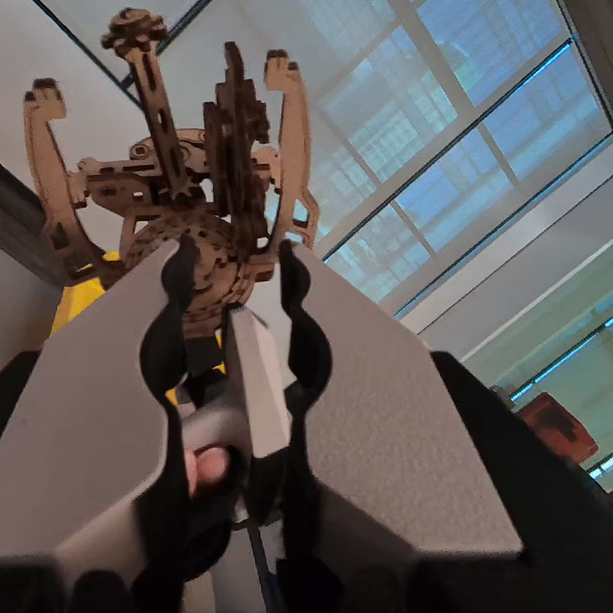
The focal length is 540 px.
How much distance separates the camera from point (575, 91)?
3.397 metres

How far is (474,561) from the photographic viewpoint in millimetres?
66

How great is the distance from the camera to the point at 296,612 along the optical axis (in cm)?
42.8

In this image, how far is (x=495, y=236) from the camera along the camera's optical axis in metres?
3.676

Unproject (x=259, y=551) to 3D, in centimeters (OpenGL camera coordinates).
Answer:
(-6.3, -29.3, -65.4)

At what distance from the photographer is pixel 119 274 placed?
0.156m

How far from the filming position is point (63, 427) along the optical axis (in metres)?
0.077

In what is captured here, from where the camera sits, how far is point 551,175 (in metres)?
3.654

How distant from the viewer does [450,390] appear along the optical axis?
90 millimetres

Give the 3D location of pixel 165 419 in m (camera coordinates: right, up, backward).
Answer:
(-0.022, -0.017, -0.079)

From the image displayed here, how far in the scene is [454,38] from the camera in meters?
3.034

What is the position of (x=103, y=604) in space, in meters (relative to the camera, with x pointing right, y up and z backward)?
(-0.022, -0.032, -0.056)
